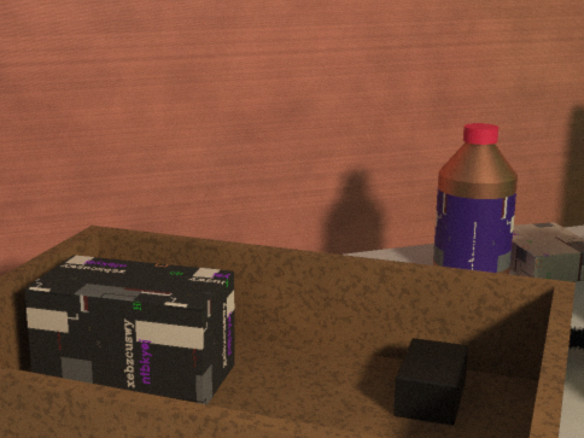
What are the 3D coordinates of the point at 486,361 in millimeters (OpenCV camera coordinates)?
(139, 102, 663)

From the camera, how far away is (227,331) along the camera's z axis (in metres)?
0.64

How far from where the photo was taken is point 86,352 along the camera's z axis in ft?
2.02

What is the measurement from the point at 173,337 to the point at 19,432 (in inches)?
5.06

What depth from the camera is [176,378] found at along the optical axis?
0.60 m

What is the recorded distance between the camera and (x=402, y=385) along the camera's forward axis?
0.59m

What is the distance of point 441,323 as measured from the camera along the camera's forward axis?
2.185 feet

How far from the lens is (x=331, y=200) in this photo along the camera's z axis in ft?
3.60

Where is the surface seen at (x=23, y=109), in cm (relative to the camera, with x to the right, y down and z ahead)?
(-27.8, -11.4, 93.6)

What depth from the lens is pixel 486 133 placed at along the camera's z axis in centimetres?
80.8

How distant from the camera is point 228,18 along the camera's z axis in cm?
99.0
